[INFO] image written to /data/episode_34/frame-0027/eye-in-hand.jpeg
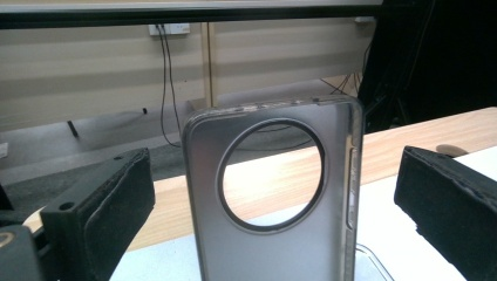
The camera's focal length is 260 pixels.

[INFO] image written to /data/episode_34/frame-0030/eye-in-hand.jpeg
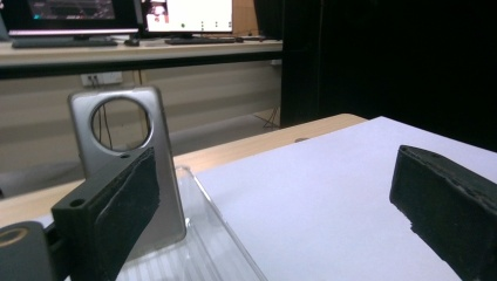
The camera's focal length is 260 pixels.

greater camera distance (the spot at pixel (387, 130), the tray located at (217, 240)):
The spot at pixel (387, 130)
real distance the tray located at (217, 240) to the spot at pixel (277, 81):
194 cm
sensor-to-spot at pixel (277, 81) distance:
206 cm
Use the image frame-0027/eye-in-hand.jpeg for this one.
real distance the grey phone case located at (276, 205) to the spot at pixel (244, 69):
128 cm
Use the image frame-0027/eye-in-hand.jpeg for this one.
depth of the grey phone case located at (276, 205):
26 cm
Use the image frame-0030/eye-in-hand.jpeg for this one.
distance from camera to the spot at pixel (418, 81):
122 cm
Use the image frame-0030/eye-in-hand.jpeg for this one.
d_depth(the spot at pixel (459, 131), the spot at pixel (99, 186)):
105 cm
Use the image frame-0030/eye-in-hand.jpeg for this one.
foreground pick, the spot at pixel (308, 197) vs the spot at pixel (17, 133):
The spot at pixel (308, 197)
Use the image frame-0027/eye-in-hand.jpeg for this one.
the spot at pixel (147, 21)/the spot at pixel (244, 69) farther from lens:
The spot at pixel (244, 69)
